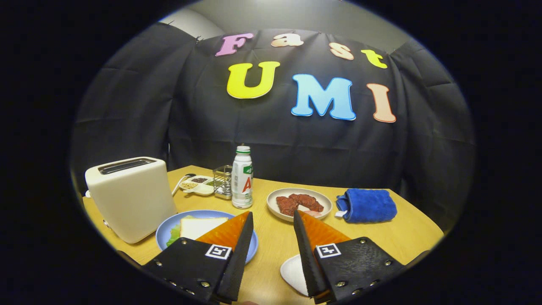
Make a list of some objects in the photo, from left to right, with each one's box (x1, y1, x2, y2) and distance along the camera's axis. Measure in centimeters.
- white dish: [179, 175, 214, 196]; 45.4 cm
- white bread slice: [180, 217, 228, 240]; 17.9 cm
- metal wire rack: [213, 165, 232, 200]; 44.2 cm
- colorful foam letter: [227, 61, 280, 99]; 69.4 cm
- white bottle: [232, 146, 253, 208]; 37.2 cm
- white bowl: [267, 188, 332, 222]; 43.4 cm
- red meat piece: [276, 196, 299, 216]; 39.6 cm
- red meat piece: [289, 194, 324, 212]; 44.6 cm
- colorful foam letter: [291, 74, 356, 120]; 62.8 cm
- blue towel: [336, 189, 397, 223]; 32.1 cm
- colorful foam letter: [367, 83, 396, 123]; 59.9 cm

